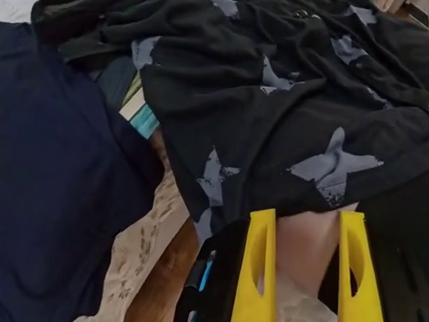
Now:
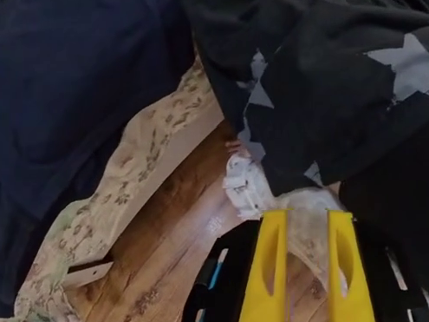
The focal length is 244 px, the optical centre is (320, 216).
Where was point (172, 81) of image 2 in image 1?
[146, 200]
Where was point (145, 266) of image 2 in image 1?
out of view
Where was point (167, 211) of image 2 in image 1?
[168, 283]
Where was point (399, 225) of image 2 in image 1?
out of view
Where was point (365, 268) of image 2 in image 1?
moved
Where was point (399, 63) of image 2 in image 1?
moved
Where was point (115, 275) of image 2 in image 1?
out of view
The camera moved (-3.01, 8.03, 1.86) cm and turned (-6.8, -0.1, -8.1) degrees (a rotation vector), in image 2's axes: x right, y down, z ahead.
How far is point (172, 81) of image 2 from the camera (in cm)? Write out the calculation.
In image 1: (146, 200)
Lens distortion: too large to triangulate
Depth by eye ≈ 22.7 cm
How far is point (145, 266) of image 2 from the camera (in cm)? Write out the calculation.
In image 1: out of view, so can't triangulate
Depth by eye ≈ 64.6 cm
